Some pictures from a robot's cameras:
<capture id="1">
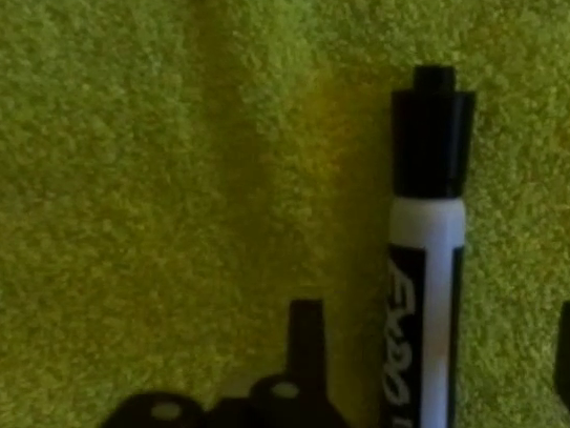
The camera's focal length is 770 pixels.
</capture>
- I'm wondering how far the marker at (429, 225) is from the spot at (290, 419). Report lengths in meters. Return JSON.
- {"estimate_m": 0.068}
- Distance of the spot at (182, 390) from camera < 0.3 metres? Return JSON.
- {"estimate": true}
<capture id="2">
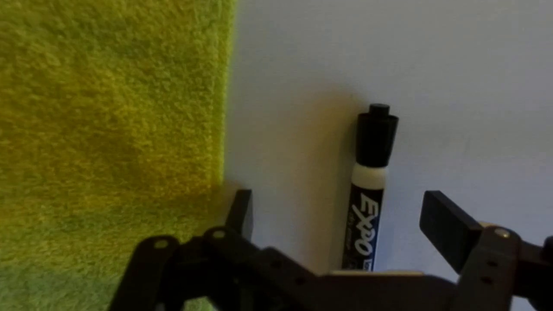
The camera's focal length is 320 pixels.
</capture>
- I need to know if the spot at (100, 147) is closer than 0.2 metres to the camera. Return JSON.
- {"estimate": true}
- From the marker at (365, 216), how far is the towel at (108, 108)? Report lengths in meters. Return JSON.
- {"estimate_m": 0.128}
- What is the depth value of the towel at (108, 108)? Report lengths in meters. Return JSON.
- {"estimate_m": 0.130}
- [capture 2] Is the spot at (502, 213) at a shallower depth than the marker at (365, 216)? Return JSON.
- {"estimate": false}
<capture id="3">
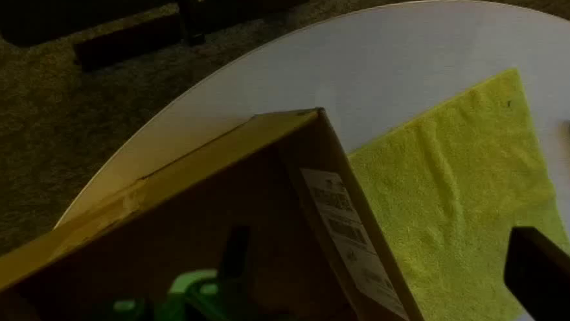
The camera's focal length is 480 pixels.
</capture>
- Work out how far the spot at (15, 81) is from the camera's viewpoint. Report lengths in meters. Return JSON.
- {"estimate_m": 1.247}
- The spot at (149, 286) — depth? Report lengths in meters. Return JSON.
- {"estimate_m": 0.554}
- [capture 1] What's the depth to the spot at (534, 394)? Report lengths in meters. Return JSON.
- {"estimate_m": 0.186}
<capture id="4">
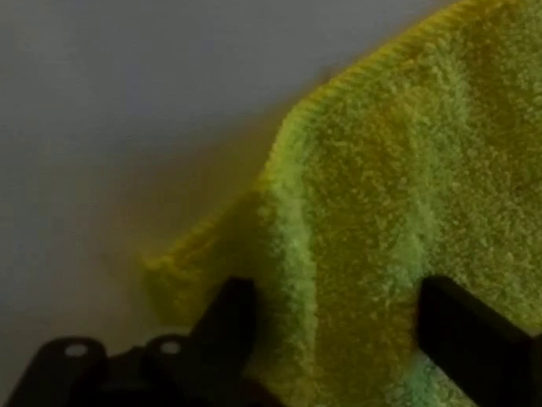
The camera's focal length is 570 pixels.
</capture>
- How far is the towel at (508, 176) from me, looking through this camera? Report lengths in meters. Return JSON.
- {"estimate_m": 0.163}
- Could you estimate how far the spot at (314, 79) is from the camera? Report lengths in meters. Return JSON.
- {"estimate_m": 0.155}
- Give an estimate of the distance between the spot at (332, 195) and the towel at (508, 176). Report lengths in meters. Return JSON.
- {"estimate_m": 0.050}
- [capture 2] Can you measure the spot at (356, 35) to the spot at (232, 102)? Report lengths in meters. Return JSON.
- {"estimate_m": 0.064}
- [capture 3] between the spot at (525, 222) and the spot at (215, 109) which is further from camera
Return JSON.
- {"estimate": "spot at (525, 222)"}
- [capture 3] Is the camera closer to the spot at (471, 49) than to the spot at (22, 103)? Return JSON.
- {"estimate": true}
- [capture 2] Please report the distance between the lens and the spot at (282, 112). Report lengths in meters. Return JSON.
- {"estimate_m": 0.149}
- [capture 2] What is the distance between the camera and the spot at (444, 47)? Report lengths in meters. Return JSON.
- {"estimate_m": 0.156}
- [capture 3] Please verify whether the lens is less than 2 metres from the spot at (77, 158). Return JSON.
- {"estimate": true}
